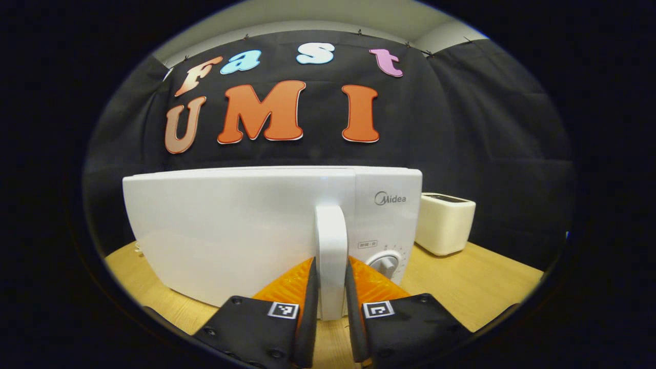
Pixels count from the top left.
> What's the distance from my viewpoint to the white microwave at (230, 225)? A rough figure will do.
12 centimeters.
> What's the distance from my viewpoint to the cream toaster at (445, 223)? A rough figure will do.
29 centimeters.
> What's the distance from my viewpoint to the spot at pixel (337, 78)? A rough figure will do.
61 centimeters.
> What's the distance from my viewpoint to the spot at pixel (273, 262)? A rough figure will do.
13 centimeters.
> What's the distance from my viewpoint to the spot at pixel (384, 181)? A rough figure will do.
14 centimeters.
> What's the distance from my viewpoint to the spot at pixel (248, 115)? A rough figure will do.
57 centimeters.
